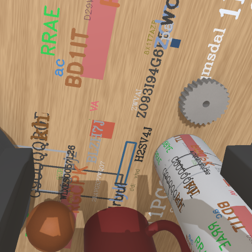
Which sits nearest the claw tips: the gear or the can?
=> the can
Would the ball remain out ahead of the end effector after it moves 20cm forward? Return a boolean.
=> false
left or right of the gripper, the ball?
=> left
